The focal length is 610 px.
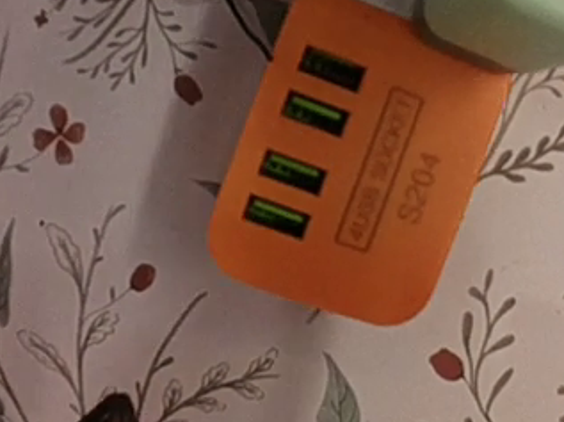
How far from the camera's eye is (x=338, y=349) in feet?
0.521

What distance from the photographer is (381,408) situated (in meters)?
0.162

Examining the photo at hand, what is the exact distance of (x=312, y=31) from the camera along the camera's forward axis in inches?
4.44

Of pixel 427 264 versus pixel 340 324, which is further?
pixel 340 324

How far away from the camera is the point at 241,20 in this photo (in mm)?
145

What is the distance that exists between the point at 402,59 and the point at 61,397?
0.129 meters

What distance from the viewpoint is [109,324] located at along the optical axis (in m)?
0.157

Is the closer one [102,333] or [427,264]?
[427,264]

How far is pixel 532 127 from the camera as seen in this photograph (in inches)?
5.90

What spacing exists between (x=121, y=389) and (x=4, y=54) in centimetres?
9.4

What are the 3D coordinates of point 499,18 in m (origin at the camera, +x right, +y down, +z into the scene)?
(0.030, -0.027, 0.078)

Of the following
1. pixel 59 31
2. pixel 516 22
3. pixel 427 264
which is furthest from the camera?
pixel 59 31

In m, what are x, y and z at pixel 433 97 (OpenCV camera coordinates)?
(0.029, -0.022, 0.114)

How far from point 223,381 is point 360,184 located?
2.91 inches

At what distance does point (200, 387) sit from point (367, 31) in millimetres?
103

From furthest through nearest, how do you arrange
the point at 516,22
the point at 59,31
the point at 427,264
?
the point at 59,31 → the point at 427,264 → the point at 516,22

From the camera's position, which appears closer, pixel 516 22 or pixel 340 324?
pixel 516 22

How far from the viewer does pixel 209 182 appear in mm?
152

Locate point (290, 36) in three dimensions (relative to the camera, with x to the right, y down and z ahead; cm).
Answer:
(0.1, -3.3, 11.3)

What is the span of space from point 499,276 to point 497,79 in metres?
0.064

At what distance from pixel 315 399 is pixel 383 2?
10.5 centimetres

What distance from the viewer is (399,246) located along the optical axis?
0.119m

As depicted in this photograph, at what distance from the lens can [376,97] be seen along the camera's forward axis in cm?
11.4
